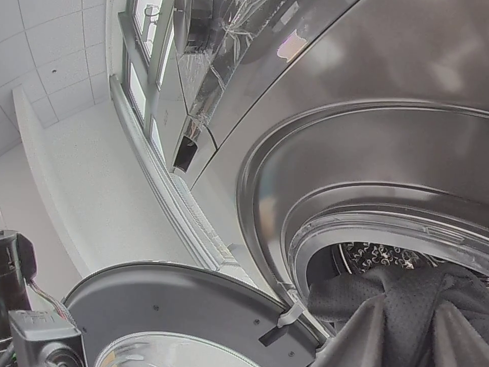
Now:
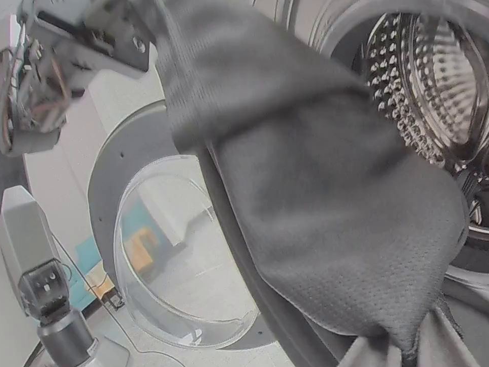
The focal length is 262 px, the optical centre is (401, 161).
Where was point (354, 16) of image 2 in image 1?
[349, 234]
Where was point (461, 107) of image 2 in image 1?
hidden
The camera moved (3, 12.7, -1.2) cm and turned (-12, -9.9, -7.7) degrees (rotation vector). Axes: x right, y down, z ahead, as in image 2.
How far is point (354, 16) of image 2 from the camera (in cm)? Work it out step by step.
In image 1: (349, 234)
Lens distortion: too large to triangulate
Estimated depth ≈ 19.6 cm
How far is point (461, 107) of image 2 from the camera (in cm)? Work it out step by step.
In image 1: hidden, so can't triangulate
Estimated depth ≈ 53.7 cm
